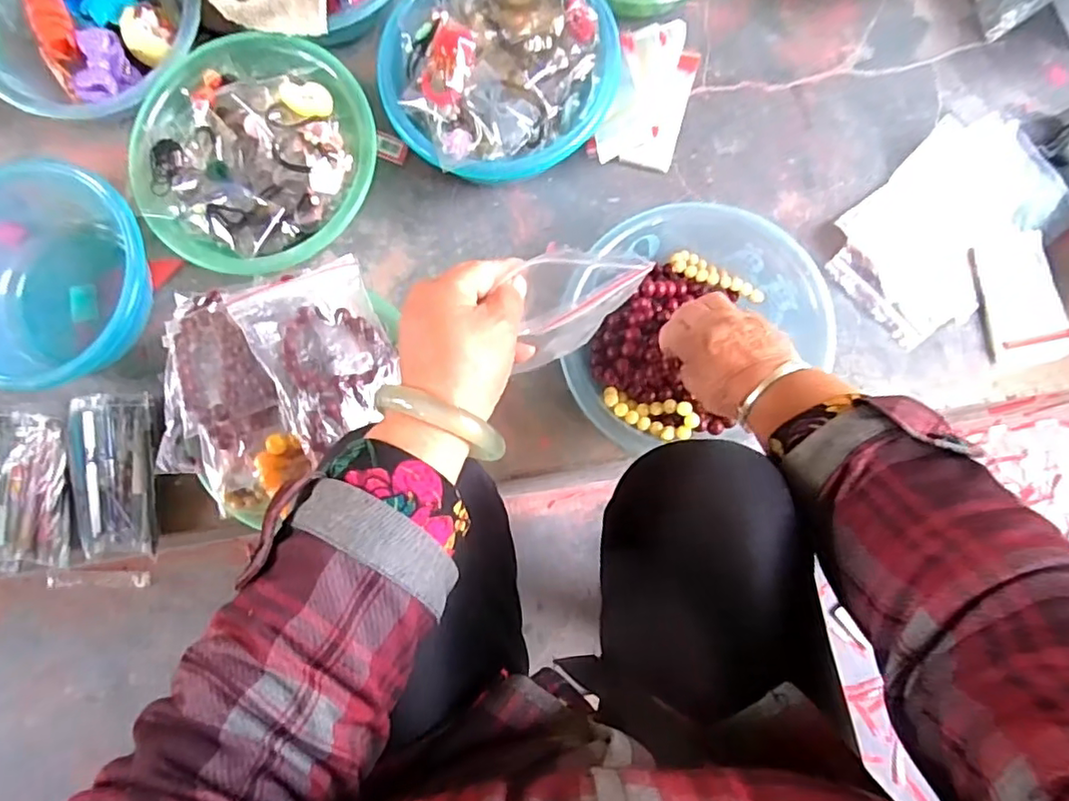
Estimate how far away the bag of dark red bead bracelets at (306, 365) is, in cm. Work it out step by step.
Edge pixels: (238, 293), (322, 457)
Actual size ≈ 15.6 cm
Size in pixels = √((322 − 238)² + (457 − 293)²) = 184 px
Focal length ≈ 600 px
Distance = focal length × actual size ÷ size in pixels = 600 × 15.6 ÷ 184 = 50.9 cm
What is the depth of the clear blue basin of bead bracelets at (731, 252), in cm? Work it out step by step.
Edge pixels: (562, 373), (816, 262)
Actual size ≈ 26.3 cm
Size in pixels = √((816 − 562)² + (373 − 262)²) = 277 px
Distance = focal length × actual size ÷ size in pixels = 600 × 26.3 ÷ 277 = 57.0 cm
